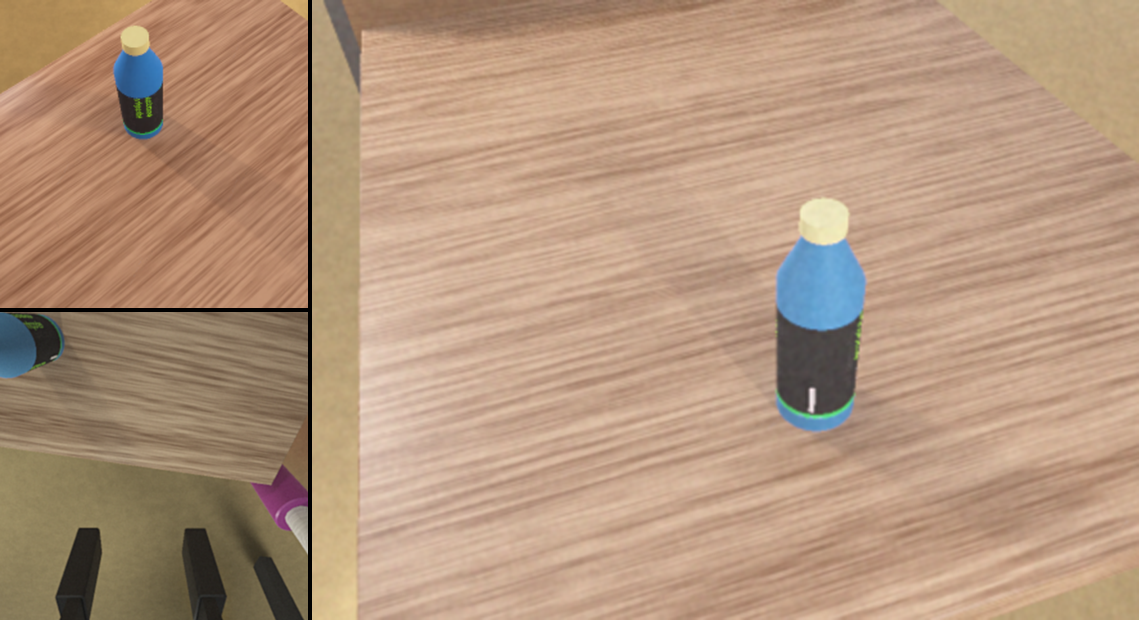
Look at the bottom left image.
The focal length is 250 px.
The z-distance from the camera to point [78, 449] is 449 mm.
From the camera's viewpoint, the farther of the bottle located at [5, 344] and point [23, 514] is point [23, 514].
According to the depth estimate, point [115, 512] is 1555 mm from the camera.
